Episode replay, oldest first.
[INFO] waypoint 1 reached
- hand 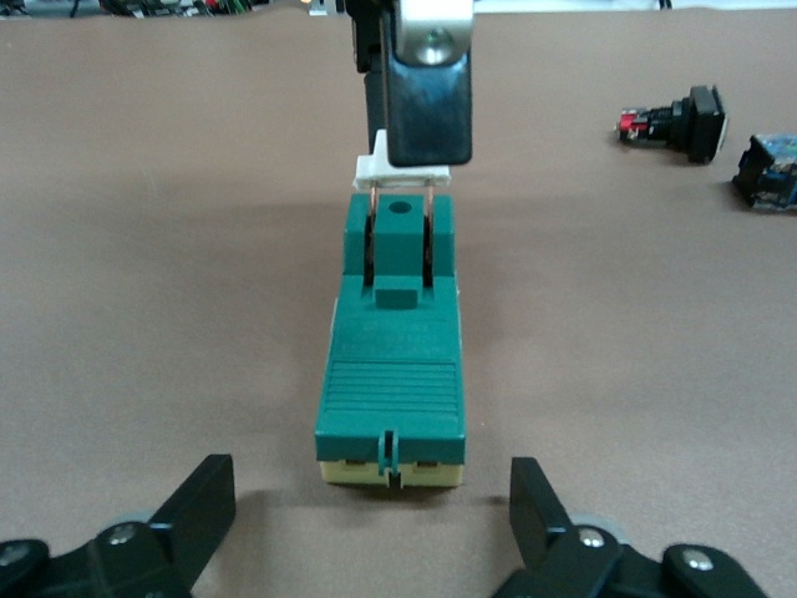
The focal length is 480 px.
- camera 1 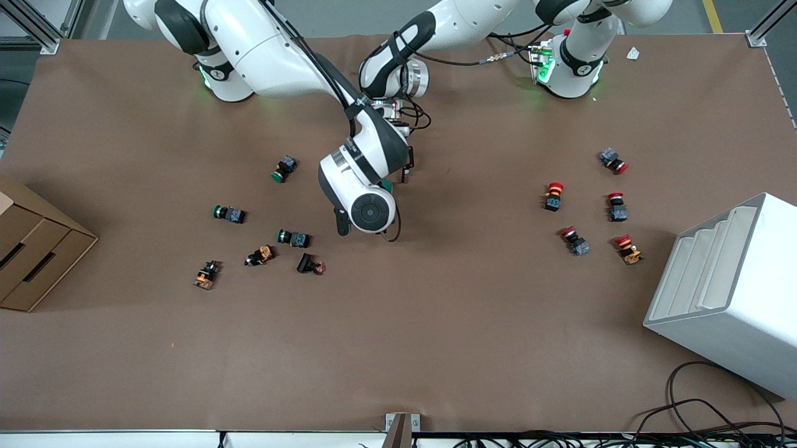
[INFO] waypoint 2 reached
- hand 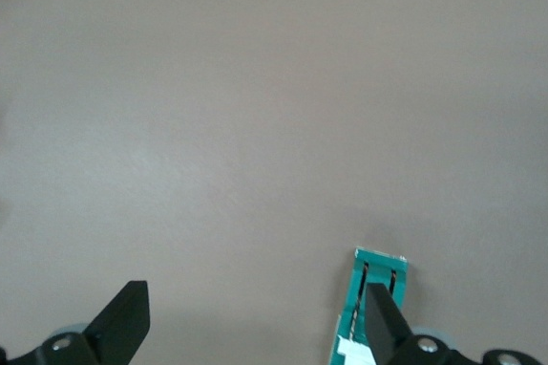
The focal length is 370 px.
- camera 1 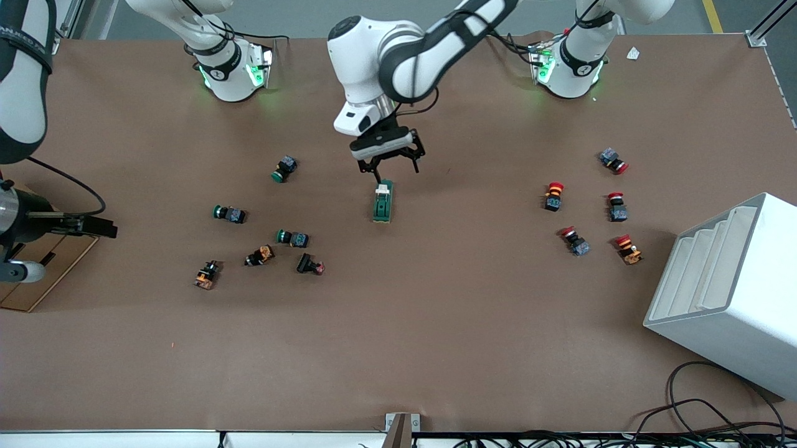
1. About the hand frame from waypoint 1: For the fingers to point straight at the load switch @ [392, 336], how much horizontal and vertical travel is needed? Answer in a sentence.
The alignment correction needed for the load switch @ [392, 336] in the gripper's frame is 0.3 inches to the right and 2.0 inches up.
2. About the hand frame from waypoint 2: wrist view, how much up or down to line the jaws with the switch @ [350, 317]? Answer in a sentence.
On the wrist cam picture, the switch @ [350, 317] is away from where the fingers aim, vertically, by 2.7 inches down.
